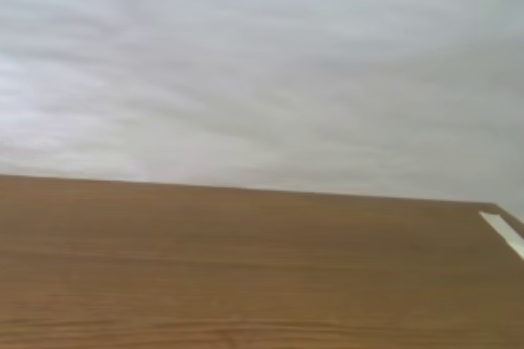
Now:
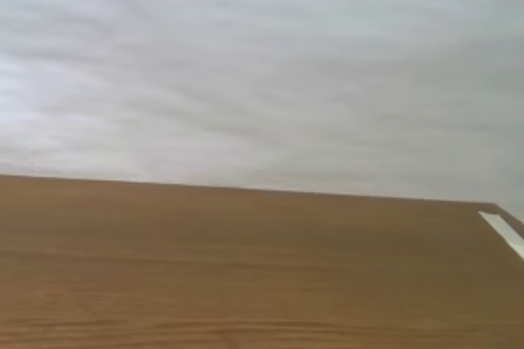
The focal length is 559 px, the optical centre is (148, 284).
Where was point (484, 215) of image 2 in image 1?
[484, 215]
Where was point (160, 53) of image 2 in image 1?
[160, 53]
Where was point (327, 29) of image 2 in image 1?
[327, 29]
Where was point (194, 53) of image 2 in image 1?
[194, 53]
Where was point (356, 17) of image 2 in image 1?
[356, 17]
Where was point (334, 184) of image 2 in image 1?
[333, 184]
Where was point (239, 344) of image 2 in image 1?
[239, 344]
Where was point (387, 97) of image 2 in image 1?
[386, 97]
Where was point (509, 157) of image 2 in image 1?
[508, 157]
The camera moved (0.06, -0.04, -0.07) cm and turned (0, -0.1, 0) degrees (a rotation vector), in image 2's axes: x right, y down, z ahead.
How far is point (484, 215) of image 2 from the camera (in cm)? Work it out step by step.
In image 1: (484, 215)
Lens distortion: small
Without the rotation = (484, 215) rotated by (0, 0.1, 0) degrees = (485, 215)
Disparity in x = 485 - 484 = 1 px, too small to triangulate
Depth by eye ≈ 67.0 cm
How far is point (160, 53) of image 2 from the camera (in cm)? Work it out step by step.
In image 1: (160, 53)
Lens distortion: small
Without the rotation = (160, 53) rotated by (0, 0.1, 0) degrees = (161, 53)
Disparity in x = 161 - 160 = 1 px, too small to triangulate
Depth by eye ≈ 55.8 cm
